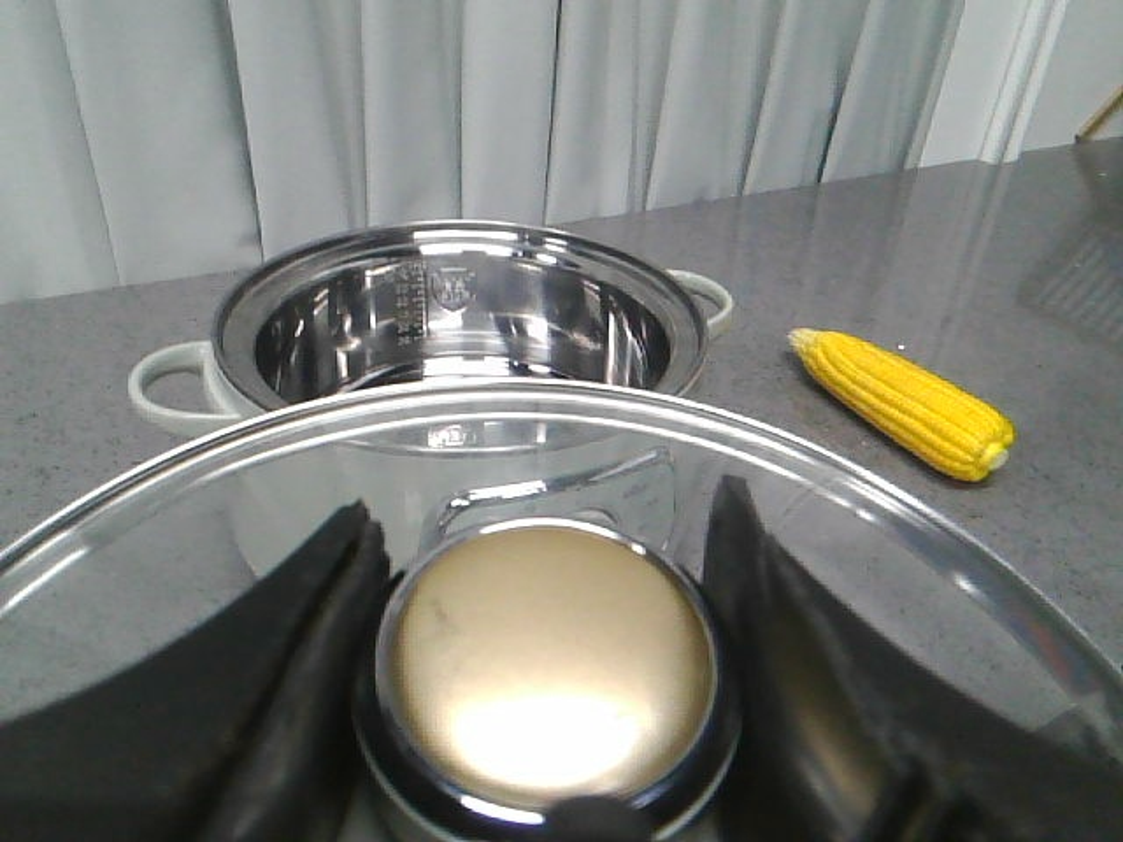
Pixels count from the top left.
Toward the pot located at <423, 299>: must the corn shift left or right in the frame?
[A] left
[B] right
A
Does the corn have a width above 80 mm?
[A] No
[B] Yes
A
